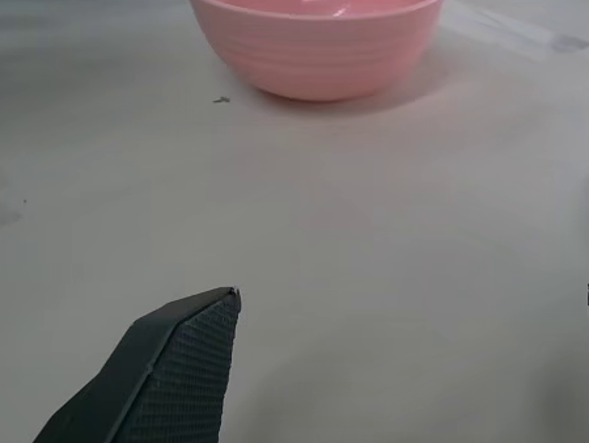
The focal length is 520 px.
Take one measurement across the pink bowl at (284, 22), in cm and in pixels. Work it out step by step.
Real size ~ 10.9 cm
Opposite edges: (199, 22), (435, 22)
Size in pixels = 435 - 199 = 236 px
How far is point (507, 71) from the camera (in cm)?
29.3
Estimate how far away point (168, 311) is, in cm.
8.2
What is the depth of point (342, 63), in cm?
23.1
